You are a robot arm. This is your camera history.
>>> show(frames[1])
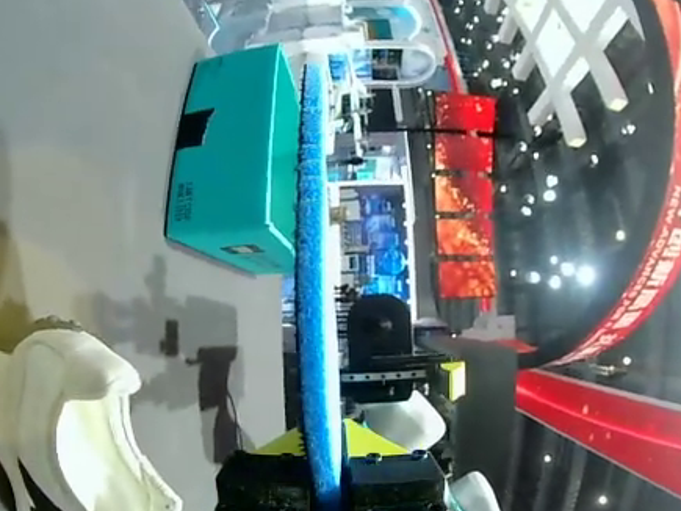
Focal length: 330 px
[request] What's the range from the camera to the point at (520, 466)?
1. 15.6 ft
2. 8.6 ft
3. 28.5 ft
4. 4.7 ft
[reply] 1.
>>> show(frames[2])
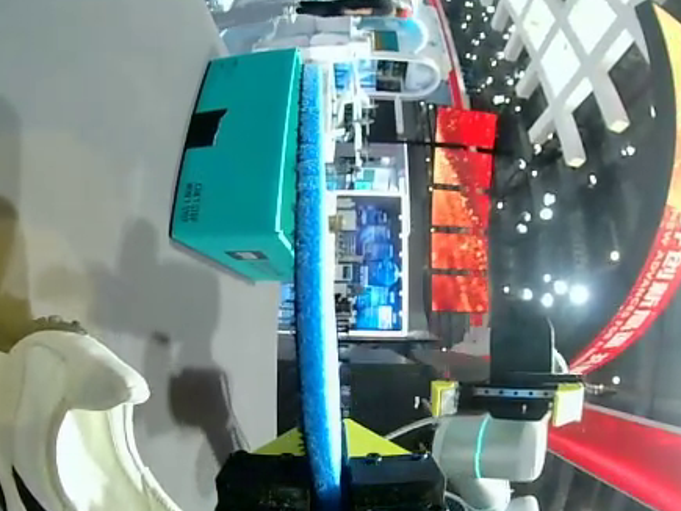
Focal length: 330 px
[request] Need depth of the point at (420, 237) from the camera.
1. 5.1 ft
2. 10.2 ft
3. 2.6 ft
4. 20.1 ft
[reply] 4.
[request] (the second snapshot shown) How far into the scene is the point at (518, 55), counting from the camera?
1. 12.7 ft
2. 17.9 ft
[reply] 2.
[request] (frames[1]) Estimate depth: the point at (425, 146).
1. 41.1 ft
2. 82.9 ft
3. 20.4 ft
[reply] 3.
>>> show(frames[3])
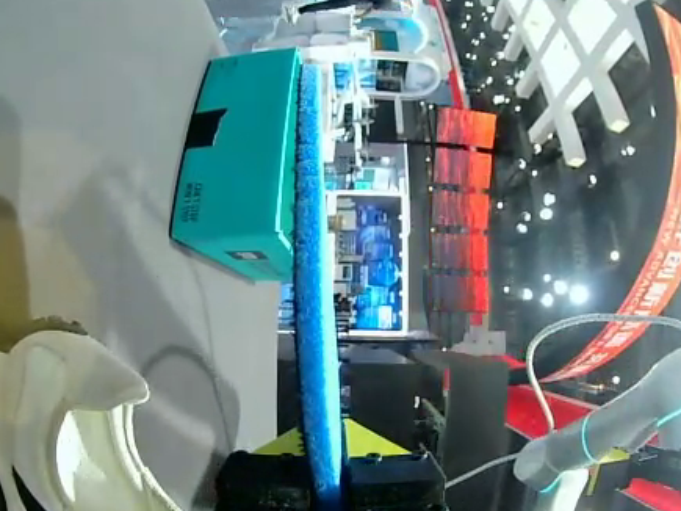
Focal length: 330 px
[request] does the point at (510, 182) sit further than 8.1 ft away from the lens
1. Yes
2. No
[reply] 1.
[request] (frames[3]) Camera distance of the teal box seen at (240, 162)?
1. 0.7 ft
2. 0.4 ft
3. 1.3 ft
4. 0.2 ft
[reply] 3.
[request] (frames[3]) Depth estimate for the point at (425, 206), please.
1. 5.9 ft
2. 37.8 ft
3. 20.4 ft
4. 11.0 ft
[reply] 3.
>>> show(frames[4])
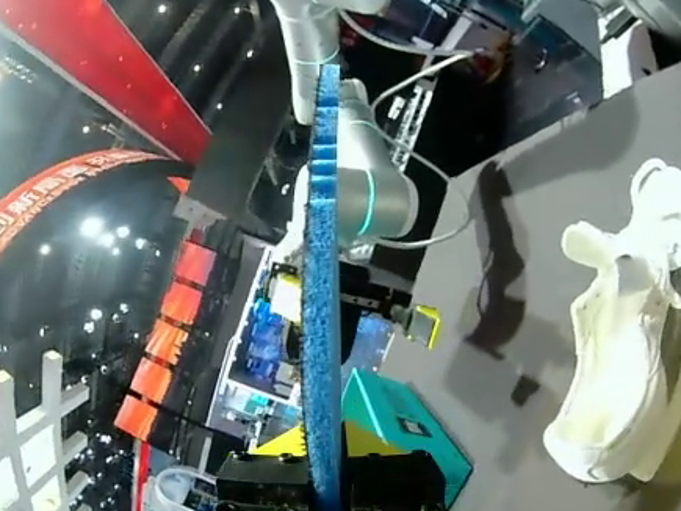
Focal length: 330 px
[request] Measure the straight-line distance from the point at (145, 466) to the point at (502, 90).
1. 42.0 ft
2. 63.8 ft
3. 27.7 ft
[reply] 3.
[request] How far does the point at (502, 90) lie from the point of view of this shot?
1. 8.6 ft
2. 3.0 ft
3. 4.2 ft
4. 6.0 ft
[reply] 1.
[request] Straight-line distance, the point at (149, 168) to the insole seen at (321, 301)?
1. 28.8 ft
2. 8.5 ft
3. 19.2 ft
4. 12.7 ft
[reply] 3.
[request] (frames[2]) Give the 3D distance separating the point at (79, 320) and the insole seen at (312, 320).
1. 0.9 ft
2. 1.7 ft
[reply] 1.
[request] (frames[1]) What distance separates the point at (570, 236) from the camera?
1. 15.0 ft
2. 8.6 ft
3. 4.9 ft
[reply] 1.
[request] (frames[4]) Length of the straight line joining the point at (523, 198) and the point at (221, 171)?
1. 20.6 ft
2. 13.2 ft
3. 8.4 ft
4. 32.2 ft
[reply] 3.
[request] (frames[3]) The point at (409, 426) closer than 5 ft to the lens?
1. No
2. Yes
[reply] 1.
